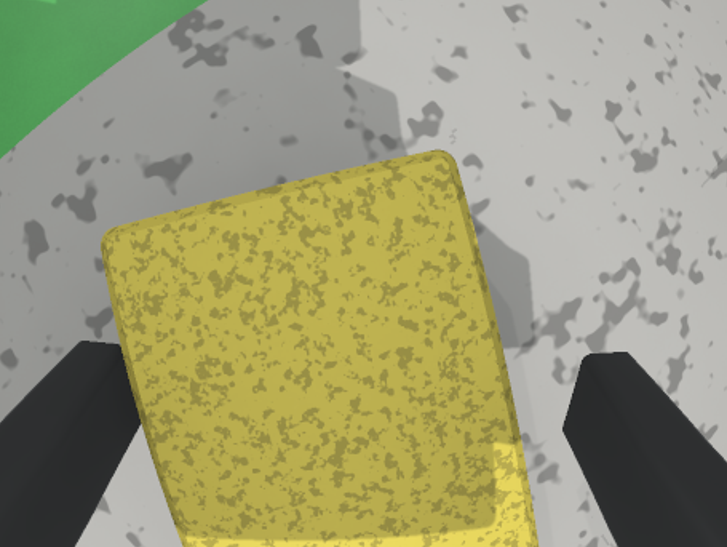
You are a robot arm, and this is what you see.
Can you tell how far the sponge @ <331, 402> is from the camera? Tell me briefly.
Estimated at 0.074 m.
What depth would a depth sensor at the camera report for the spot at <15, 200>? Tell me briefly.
Approximately 0.098 m.
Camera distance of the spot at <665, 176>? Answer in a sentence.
The depth is 0.112 m.
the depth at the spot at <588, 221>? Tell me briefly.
Looks like 0.109 m.
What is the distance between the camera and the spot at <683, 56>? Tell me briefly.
Roughly 0.114 m.
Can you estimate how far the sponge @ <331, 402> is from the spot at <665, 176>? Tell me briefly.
Close to 0.099 m.
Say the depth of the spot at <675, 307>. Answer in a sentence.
It's about 0.111 m away.
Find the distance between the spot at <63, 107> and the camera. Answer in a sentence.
The depth is 0.100 m.
